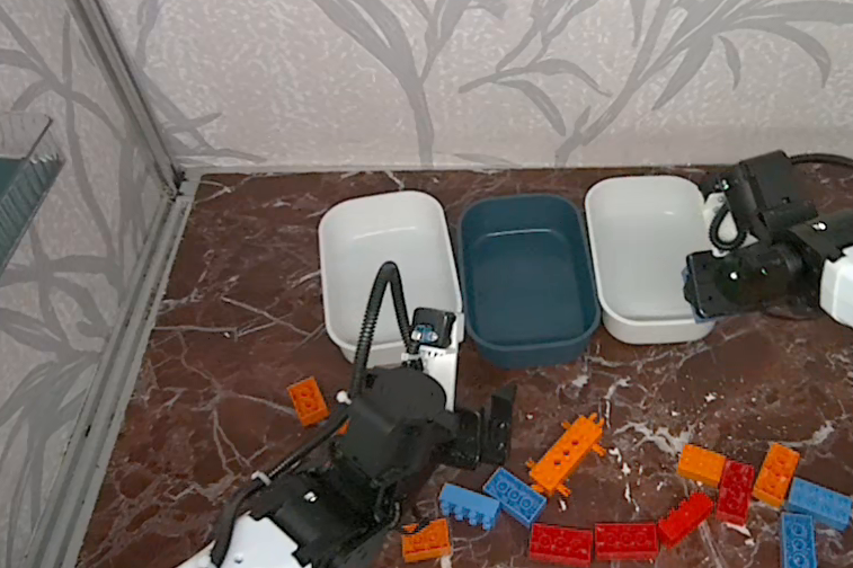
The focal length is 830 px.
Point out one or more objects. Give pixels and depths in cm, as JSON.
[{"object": "red lego brick upright", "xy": [737, 481], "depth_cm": 91.3}, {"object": "blue lego brick", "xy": [810, 500], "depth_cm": 89.0}, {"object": "small orange lego brick", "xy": [303, 395], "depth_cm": 97.4}, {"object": "blue lego brick", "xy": [799, 546], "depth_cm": 86.3}, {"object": "long orange lego brick", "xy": [551, 471], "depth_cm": 91.8}, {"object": "orange lego brick", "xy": [774, 480], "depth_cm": 91.8}]
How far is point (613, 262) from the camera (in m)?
1.09
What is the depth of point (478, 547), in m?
0.88
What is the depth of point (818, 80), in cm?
116.0
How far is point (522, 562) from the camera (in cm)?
87.2
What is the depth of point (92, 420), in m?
1.02
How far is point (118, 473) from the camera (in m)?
0.94
